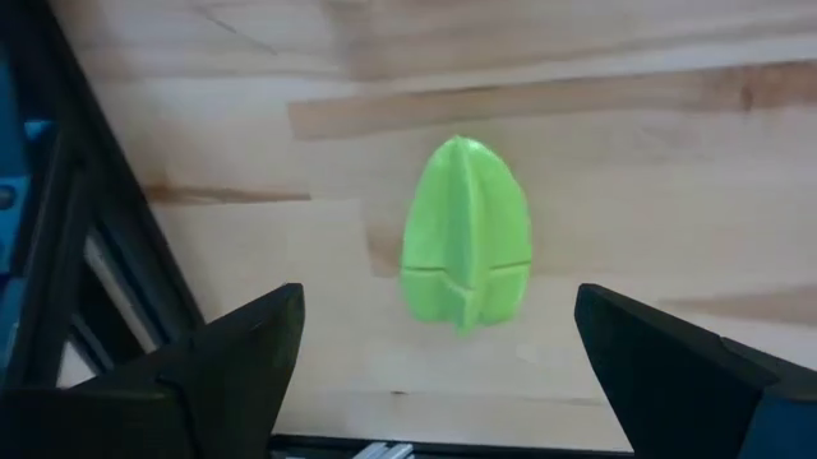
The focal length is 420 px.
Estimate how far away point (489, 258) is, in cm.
15.0
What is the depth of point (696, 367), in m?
0.07
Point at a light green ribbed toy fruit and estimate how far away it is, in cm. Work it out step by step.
Pixel: (466, 236)
Edges: (449, 321), (492, 151)
Apparent size = sqrt((492 - 449)**2 + (321 - 151)**2) = 175 px
Real size ~ 6.6 cm
Distance from the camera = focal length * real size / apparent size = 420 * 6.6 / 175 = 15.8 cm
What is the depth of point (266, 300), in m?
0.09
